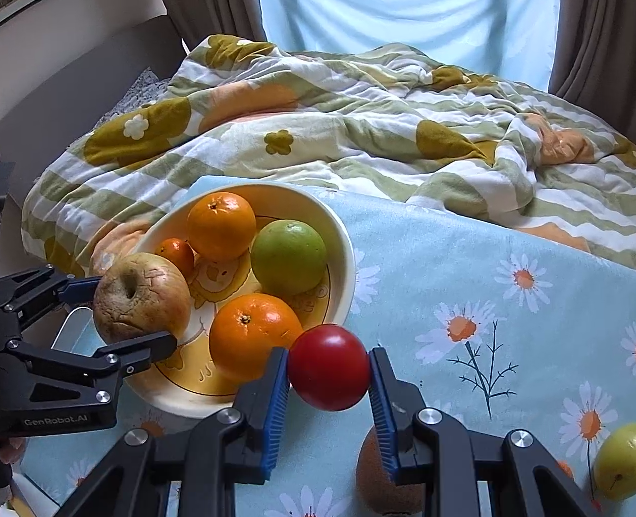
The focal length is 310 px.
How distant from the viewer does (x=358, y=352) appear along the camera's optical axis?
0.106m

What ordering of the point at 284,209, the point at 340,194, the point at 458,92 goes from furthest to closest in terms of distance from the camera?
1. the point at 458,92
2. the point at 340,194
3. the point at 284,209

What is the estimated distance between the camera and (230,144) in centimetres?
64.5

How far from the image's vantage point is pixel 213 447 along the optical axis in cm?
6.3

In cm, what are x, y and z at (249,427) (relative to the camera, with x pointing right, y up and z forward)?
(-1.9, -4.5, 7.3)

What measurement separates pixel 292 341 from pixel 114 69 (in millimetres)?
1398

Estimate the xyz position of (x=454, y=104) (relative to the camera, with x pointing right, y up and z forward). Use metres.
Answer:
(0.379, 0.445, 0.741)

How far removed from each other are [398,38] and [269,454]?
4.815 feet

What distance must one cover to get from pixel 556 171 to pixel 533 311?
0.584 meters

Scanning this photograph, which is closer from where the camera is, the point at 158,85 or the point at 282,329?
the point at 282,329

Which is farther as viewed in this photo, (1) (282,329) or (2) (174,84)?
(2) (174,84)

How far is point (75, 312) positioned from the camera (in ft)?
0.694

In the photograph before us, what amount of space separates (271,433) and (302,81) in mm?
825

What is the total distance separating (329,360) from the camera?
0.103 metres

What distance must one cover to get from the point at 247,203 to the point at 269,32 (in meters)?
1.403

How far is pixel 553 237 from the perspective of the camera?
39.7cm

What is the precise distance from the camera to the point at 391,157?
610mm

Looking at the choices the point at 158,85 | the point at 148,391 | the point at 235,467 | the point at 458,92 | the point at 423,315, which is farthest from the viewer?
the point at 158,85

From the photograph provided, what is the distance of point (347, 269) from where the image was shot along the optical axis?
197 millimetres

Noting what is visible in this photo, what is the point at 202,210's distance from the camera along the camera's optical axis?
225 millimetres

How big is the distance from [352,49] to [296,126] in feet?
2.898

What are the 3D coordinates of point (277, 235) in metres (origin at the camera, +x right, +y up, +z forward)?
(-0.026, 0.015, 0.200)

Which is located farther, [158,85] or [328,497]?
[158,85]
